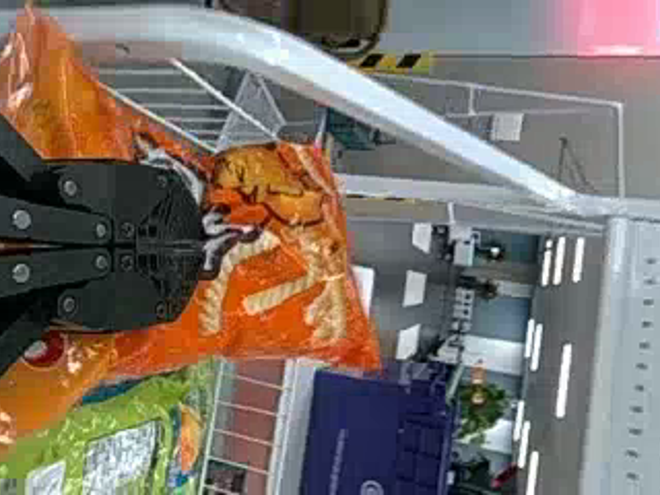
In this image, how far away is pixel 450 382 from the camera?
100.8cm

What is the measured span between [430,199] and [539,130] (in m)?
1.691

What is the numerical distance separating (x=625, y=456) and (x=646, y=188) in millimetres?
1814

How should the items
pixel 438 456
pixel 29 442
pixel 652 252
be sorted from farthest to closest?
pixel 438 456
pixel 652 252
pixel 29 442

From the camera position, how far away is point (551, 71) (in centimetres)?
190.9

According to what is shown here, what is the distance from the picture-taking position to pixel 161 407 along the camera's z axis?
34.1 cm

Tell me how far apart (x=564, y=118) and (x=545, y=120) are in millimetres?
73

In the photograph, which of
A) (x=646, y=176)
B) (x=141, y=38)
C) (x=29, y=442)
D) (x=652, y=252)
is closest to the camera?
(x=141, y=38)

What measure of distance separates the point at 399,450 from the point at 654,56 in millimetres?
1930

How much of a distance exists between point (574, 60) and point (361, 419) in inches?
70.72

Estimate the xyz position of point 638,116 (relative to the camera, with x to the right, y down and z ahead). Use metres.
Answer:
(1.284, -0.546, 1.772)

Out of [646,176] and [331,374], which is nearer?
[331,374]

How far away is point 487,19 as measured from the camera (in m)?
2.033

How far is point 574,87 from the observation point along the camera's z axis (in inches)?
73.55

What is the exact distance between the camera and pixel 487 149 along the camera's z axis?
0.884 feet

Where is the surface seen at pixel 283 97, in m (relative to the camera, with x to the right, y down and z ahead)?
(-0.230, -0.752, 2.257)

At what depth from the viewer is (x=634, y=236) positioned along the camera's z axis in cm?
33.1

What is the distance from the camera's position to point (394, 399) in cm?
99.5

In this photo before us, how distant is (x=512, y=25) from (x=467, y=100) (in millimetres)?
438

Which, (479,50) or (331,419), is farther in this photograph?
(479,50)

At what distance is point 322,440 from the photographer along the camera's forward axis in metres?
1.062

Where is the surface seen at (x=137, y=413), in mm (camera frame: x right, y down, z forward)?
(-132, 115, 314)
